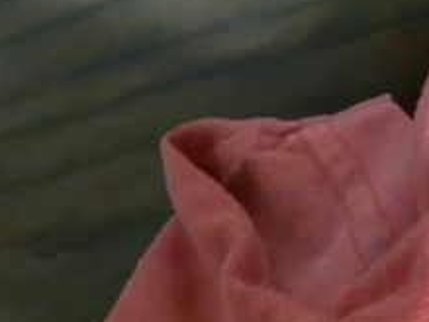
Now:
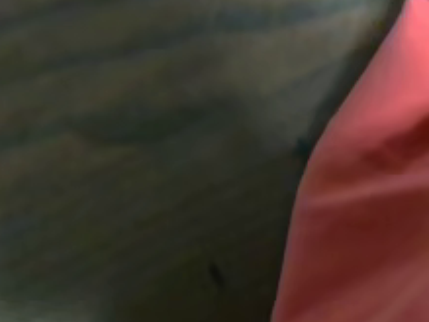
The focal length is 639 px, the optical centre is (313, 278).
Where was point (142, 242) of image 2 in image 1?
out of view
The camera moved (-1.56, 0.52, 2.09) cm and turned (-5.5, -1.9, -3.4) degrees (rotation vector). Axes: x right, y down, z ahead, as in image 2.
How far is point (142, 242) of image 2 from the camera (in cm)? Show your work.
In image 1: out of view, so can't triangulate
Depth ≈ 15.8 cm
